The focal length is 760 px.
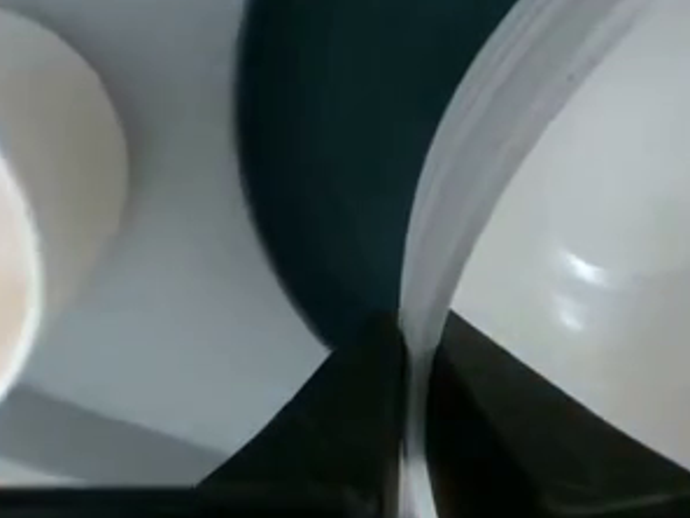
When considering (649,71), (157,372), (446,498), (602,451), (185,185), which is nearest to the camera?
(602,451)

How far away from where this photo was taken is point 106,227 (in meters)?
0.19

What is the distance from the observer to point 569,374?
143mm

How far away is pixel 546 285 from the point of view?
0.464 ft

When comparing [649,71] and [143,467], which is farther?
[143,467]

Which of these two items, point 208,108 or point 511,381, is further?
point 208,108

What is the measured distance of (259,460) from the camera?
65 millimetres

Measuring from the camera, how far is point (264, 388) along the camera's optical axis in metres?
0.24

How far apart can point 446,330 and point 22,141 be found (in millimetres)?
91

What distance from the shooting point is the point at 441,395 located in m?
0.09

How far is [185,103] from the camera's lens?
0.676 ft

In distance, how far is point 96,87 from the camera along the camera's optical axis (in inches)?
7.78

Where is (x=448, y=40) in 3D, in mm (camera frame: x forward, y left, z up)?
(194, -27, 57)

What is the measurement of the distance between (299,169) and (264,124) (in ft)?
0.06

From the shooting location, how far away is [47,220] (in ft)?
0.47

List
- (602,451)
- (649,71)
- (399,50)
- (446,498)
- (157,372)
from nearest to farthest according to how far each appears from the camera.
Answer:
(602,451) < (446,498) < (649,71) < (399,50) < (157,372)

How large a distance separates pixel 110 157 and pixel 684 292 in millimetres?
139

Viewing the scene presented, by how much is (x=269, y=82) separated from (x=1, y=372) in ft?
0.29

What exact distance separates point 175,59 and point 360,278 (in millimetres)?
79

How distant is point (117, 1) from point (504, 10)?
0.10 meters

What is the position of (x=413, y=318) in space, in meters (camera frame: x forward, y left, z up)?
(0.097, -0.009, -0.007)

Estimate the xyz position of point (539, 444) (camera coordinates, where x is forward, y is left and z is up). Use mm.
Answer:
(68, -17, -16)

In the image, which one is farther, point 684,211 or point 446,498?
point 684,211
